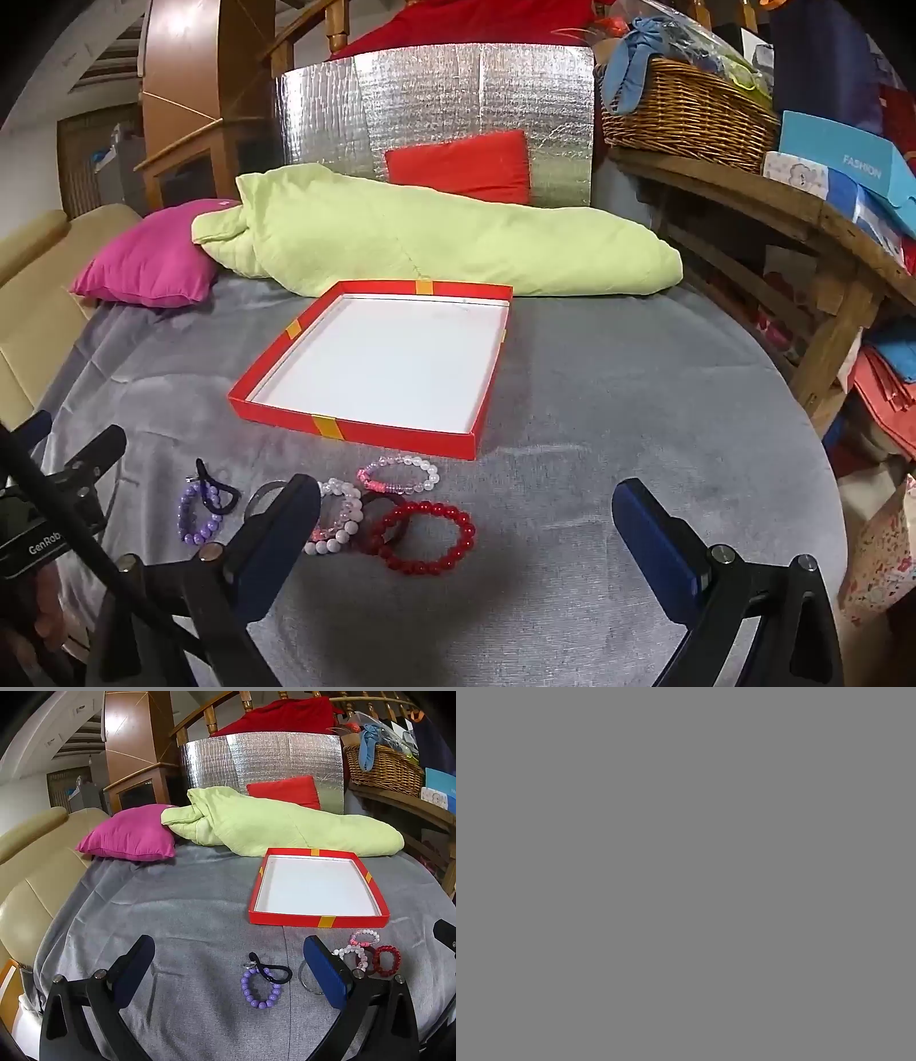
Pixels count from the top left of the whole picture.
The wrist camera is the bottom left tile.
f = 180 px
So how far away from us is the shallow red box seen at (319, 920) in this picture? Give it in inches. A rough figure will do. Close to 10 in.
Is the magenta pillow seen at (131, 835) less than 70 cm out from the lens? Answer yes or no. Yes.
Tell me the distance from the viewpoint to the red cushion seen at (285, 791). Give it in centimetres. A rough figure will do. Its depth is about 86 cm.
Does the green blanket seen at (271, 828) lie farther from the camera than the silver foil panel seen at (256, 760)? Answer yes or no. No.
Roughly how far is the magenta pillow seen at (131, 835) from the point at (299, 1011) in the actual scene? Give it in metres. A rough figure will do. About 0.66 m.
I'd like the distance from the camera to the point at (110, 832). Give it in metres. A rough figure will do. Estimated at 0.50 m.
